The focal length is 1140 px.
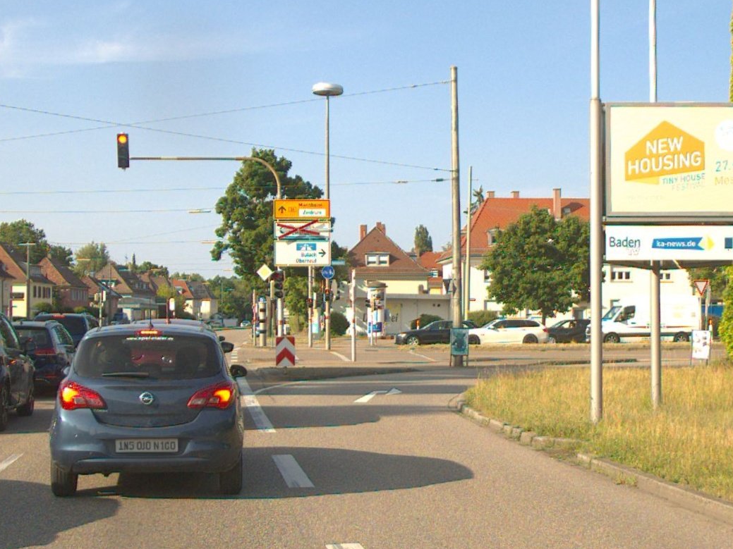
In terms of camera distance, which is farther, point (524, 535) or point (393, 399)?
point (393, 399)

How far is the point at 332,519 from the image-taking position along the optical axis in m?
9.06

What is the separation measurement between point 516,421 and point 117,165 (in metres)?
25.7

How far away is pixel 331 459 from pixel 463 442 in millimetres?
2584

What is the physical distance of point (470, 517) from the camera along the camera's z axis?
9237mm

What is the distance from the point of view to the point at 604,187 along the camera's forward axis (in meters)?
16.2

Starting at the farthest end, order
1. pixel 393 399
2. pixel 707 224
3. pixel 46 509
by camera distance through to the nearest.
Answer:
pixel 393 399
pixel 707 224
pixel 46 509

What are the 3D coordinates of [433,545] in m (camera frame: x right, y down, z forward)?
(0.47, 1.83, 7.99)

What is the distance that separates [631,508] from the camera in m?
9.87

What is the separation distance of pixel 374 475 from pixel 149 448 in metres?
2.74

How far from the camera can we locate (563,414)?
1673cm

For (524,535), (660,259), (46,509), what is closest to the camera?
(524,535)

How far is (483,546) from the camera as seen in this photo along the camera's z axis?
315 inches

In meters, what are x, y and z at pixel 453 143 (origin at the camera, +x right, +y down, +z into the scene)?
(3.00, -4.31, 39.40)

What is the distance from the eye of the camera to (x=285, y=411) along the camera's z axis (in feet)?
64.7

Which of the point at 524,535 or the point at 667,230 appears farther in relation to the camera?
the point at 667,230

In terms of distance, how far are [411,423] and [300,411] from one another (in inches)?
108

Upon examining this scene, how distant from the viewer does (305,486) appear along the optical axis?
1075cm

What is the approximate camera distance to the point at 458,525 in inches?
351

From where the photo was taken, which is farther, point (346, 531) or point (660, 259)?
point (660, 259)

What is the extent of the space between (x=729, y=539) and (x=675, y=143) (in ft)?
27.6

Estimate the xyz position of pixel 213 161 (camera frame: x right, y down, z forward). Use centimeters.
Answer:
(-533, -378, 3991)

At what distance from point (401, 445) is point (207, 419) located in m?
5.13
